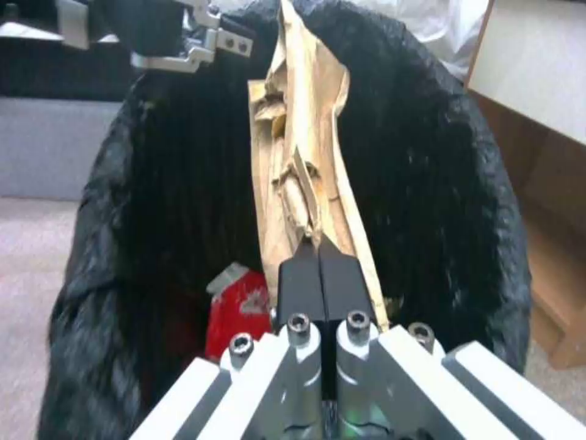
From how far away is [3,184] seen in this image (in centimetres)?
64.0

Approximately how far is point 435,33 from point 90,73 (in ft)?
2.290

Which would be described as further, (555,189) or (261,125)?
(555,189)

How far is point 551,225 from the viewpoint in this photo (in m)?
0.753

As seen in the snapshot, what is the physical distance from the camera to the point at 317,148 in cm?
15.0

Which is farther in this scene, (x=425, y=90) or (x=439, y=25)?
(x=439, y=25)

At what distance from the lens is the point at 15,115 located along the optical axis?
0.583 meters

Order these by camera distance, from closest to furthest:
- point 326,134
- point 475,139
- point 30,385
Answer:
point 326,134 < point 475,139 < point 30,385

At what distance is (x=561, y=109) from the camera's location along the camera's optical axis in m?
0.502

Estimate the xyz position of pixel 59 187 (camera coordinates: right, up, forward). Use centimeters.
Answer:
(-51.5, 4.7, 65.6)

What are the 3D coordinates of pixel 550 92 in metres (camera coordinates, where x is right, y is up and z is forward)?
(0.446, 0.160, 0.518)

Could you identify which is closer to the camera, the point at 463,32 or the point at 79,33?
the point at 79,33

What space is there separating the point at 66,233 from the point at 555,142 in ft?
3.885

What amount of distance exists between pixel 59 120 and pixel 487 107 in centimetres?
94.4

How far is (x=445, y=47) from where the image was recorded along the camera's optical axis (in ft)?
2.167

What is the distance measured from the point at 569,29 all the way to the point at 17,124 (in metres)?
1.007

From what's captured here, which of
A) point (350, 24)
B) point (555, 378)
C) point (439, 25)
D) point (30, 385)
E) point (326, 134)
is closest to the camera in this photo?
point (326, 134)

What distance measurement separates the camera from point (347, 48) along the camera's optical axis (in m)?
0.238

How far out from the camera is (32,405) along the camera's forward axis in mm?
386

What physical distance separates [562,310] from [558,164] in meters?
0.407

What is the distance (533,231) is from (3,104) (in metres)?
1.160

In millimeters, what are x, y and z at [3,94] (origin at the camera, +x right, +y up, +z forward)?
(-548, 172, 567)

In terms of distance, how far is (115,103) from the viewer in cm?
61.8
